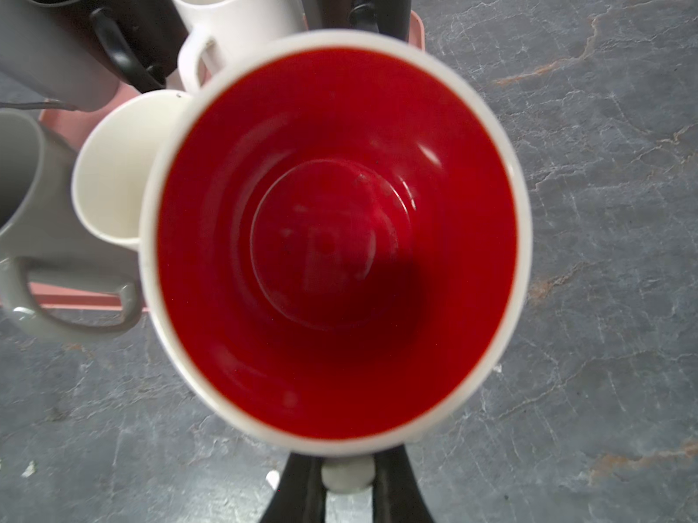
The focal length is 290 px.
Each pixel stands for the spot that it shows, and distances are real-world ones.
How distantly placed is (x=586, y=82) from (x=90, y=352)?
1.496 feet

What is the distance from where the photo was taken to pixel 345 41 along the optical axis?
6.1 cm

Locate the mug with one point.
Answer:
[334,236]

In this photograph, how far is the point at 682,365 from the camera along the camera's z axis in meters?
0.186

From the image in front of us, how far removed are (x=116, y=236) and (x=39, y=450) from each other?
0.208 m

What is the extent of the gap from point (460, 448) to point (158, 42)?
35.8cm

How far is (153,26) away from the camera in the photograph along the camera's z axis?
0.735ft

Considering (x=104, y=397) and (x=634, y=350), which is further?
(x=104, y=397)

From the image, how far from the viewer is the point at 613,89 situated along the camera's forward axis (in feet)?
0.770

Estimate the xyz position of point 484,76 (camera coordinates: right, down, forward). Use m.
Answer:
(0.117, -0.151, 0.252)

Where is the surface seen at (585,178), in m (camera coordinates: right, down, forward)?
(0.177, -0.059, 0.221)

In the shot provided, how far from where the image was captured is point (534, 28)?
25.8 centimetres

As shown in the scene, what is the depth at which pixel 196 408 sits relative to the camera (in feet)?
0.718

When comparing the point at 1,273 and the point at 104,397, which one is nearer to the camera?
the point at 1,273

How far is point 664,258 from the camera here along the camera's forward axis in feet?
0.660

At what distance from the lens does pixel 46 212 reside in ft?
0.467

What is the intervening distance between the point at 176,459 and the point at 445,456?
18.5cm
